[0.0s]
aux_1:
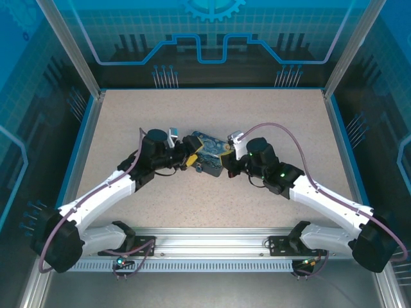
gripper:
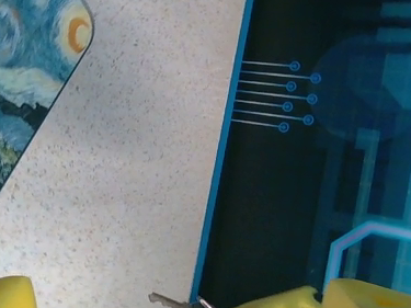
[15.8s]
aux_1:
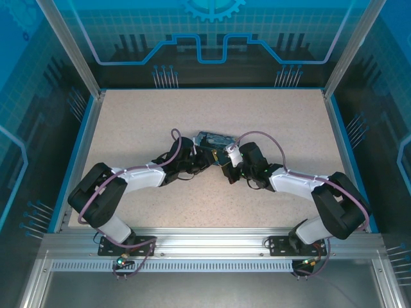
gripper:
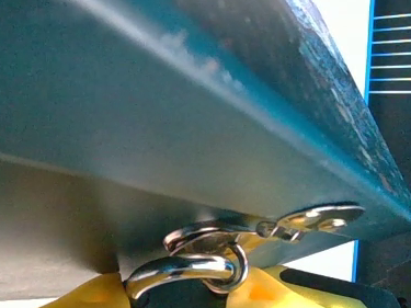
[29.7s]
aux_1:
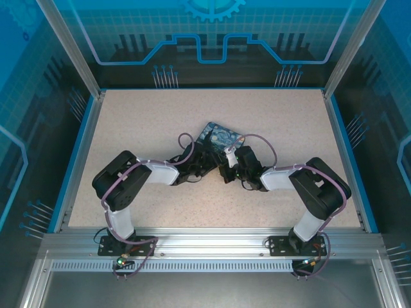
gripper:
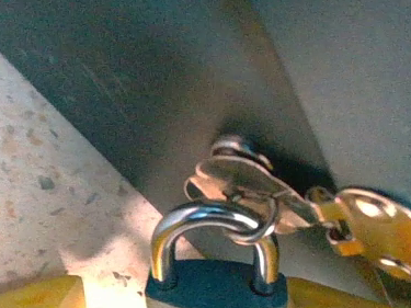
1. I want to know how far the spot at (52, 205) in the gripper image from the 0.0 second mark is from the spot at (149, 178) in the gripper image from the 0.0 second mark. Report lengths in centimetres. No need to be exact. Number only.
17
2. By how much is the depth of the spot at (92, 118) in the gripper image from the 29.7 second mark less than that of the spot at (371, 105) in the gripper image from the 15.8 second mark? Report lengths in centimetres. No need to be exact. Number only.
57
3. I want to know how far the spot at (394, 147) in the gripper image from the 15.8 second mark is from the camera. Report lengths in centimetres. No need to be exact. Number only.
64
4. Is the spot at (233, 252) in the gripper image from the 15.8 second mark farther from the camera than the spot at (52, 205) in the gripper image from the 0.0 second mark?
nope
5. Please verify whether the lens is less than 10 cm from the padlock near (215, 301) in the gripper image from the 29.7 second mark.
yep
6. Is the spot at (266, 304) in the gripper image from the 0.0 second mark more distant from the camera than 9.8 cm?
yep
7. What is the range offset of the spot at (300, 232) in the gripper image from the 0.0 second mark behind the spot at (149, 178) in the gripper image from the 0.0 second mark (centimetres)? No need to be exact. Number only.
22
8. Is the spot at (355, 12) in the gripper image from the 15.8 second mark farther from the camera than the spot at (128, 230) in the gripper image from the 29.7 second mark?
yep
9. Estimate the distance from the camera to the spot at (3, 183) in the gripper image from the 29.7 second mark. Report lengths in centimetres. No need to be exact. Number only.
8
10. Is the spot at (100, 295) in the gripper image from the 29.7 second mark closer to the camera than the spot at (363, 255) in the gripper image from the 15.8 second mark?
yep
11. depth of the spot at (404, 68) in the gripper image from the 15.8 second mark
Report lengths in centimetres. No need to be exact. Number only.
63
